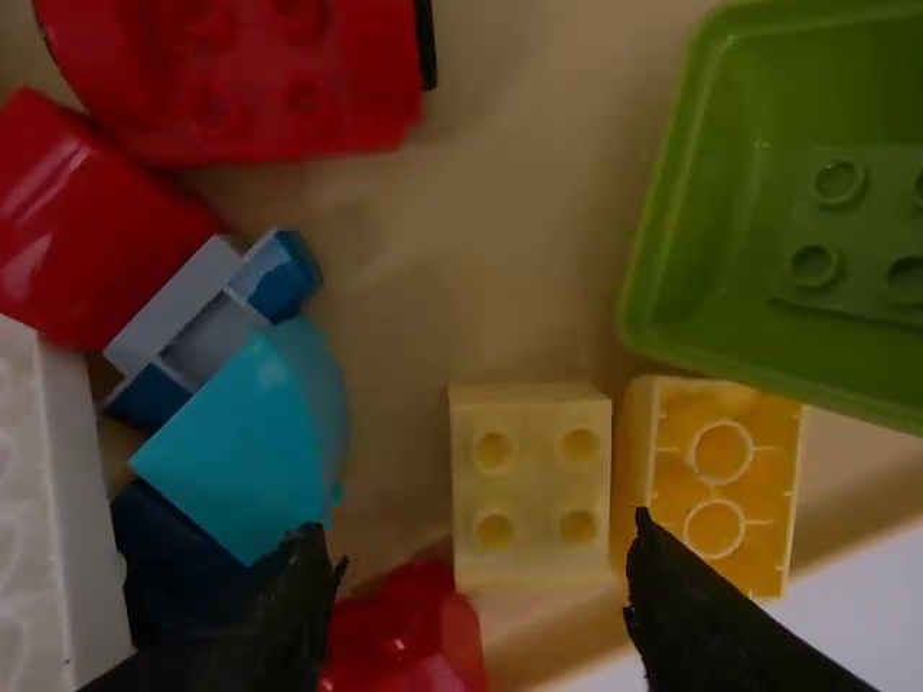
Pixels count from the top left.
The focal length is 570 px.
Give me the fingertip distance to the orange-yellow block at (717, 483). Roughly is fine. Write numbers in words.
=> Five centimetres
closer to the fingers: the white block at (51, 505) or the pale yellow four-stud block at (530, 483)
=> The pale yellow four-stud block
